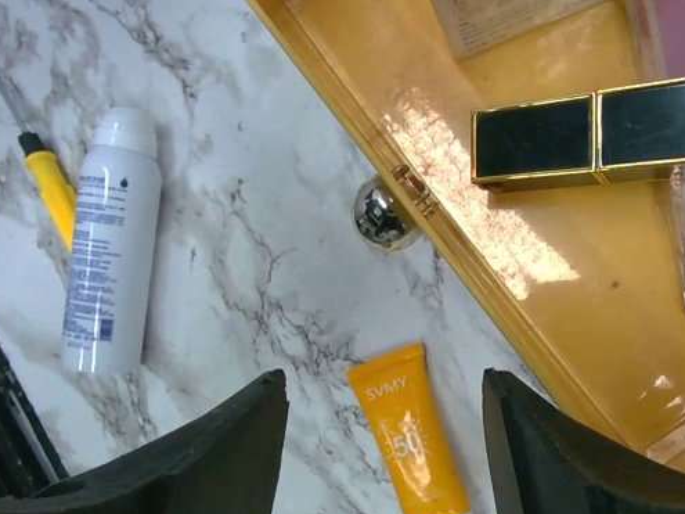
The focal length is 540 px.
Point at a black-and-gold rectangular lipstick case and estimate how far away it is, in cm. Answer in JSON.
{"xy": [640, 132], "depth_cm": 14.4}
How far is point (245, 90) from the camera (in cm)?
32.6
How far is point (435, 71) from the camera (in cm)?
19.2
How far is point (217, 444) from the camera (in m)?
0.10
